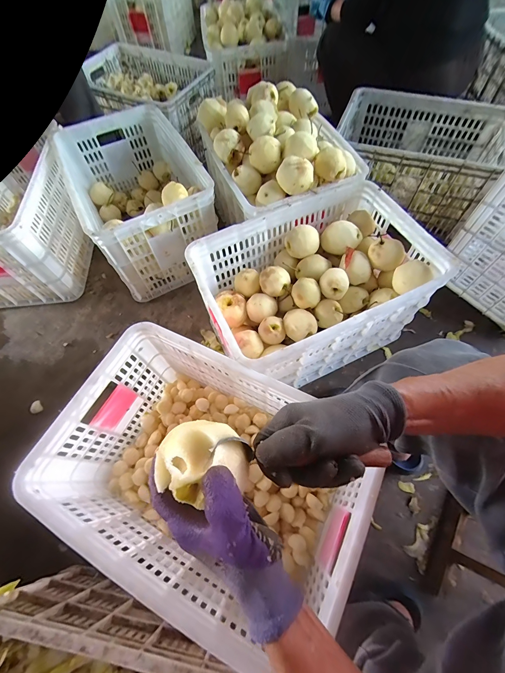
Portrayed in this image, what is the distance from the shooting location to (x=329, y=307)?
28.31 inches

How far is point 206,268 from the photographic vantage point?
30.01 inches

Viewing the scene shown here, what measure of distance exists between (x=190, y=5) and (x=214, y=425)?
2.83m

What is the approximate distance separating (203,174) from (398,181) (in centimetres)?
60.6

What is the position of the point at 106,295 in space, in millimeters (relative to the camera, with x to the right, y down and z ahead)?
(-502, -142, 1001)

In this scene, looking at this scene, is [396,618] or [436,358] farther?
[396,618]

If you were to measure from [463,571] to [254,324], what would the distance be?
728 mm

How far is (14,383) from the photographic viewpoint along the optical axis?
862mm

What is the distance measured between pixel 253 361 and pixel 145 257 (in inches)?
20.27

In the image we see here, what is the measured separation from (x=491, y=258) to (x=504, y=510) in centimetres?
68.6

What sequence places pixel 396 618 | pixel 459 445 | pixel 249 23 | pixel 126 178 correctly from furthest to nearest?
pixel 249 23 > pixel 126 178 > pixel 396 618 > pixel 459 445

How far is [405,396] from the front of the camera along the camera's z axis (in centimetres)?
27.0

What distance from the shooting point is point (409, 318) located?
2.503ft

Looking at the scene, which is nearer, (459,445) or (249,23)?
(459,445)

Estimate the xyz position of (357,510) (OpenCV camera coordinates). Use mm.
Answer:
(158, 262, 437)

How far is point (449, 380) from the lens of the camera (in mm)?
286

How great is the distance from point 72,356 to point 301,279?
2.390 ft

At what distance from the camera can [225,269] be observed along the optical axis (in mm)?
788

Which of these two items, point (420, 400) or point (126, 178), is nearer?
point (420, 400)

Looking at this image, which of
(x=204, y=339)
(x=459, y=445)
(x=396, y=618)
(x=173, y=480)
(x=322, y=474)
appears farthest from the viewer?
(x=204, y=339)

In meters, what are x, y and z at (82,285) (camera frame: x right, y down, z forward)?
(-0.588, -0.177, 1.007)

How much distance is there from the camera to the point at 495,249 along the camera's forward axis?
771 mm

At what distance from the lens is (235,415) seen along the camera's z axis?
0.69 metres
